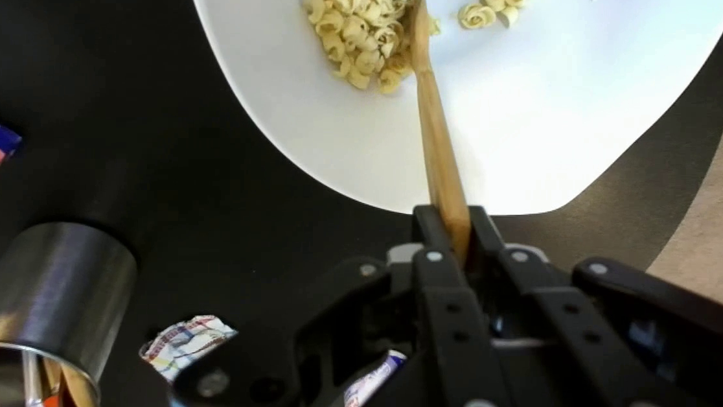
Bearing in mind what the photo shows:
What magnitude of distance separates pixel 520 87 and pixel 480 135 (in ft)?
0.149

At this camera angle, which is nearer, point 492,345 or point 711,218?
point 492,345

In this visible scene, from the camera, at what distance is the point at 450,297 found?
0.103 meters

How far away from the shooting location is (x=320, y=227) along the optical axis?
543 millimetres

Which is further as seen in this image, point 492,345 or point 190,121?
point 190,121

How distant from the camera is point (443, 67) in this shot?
1.253 ft

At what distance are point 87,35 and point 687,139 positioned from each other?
0.576m

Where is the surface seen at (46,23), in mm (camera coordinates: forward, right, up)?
(377, -249, 143)

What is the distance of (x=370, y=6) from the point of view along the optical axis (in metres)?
0.349

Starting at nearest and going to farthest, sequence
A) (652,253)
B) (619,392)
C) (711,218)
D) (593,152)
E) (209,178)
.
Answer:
(619,392) → (593,152) → (209,178) → (652,253) → (711,218)

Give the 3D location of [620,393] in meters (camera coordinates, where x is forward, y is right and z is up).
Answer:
(0.074, 0.040, -0.029)

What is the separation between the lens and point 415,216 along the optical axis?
0.161 metres

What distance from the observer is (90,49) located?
1.289 feet

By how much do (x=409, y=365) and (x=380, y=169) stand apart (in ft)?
0.900

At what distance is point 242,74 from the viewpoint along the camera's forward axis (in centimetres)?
30.2

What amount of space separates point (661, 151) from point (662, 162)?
0.017m

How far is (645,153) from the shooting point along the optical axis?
50.0 cm

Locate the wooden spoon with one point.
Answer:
(438, 131)
